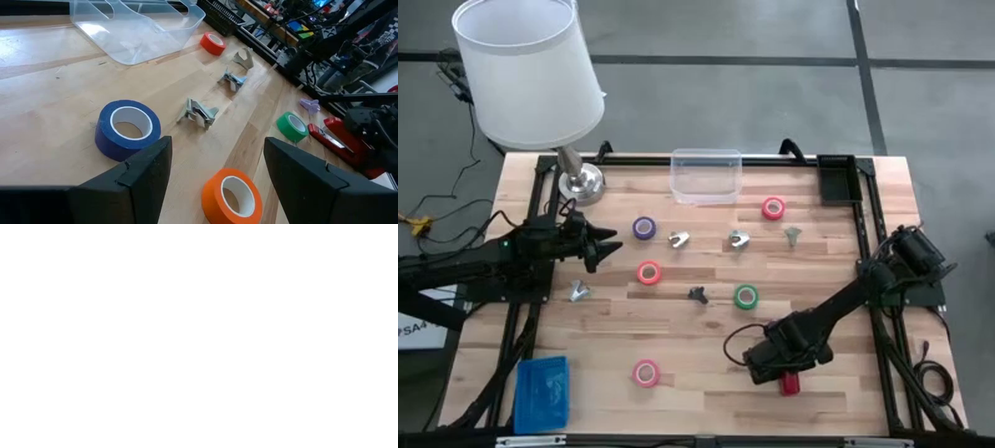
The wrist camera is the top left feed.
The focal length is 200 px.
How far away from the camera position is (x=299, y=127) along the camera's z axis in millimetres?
408

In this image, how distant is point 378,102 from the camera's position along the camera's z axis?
0.621 m

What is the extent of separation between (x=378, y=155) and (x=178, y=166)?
1.346ft

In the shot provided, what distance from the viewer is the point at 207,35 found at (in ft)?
1.621

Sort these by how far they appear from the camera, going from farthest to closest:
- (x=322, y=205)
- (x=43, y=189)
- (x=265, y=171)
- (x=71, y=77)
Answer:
(x=265, y=171) → (x=71, y=77) → (x=322, y=205) → (x=43, y=189)

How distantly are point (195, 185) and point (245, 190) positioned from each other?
57 millimetres

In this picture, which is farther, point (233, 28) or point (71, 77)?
point (233, 28)

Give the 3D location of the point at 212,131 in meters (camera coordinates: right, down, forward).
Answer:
(0.018, 0.027, 0.300)

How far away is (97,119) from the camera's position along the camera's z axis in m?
0.215

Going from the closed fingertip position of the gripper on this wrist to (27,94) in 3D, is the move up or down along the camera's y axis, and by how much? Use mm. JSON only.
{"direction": "up", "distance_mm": 38}

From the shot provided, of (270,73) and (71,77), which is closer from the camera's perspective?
(71,77)

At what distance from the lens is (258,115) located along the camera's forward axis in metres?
0.405

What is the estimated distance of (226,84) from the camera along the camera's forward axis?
427 mm

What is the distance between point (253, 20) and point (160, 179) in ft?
7.294

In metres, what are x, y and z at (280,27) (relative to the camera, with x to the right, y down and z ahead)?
(0.753, -0.811, 1.872)

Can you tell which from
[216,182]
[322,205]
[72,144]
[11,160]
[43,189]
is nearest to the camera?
[43,189]

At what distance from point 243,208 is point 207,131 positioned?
114mm

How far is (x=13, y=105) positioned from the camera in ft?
0.593

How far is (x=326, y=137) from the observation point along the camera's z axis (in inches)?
18.28

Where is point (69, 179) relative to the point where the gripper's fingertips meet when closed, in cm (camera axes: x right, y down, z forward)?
(-11.8, 3.5, 5.5)

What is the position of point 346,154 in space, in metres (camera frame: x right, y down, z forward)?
(0.330, 0.092, 0.451)

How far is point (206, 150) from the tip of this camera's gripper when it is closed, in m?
0.160

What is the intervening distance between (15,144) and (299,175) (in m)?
0.206

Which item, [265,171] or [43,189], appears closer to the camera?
[43,189]

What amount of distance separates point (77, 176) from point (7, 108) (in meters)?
0.089

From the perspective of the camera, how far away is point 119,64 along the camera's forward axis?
0.963 feet

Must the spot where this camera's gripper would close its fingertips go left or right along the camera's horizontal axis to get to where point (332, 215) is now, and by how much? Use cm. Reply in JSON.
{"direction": "right", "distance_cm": 3.0}
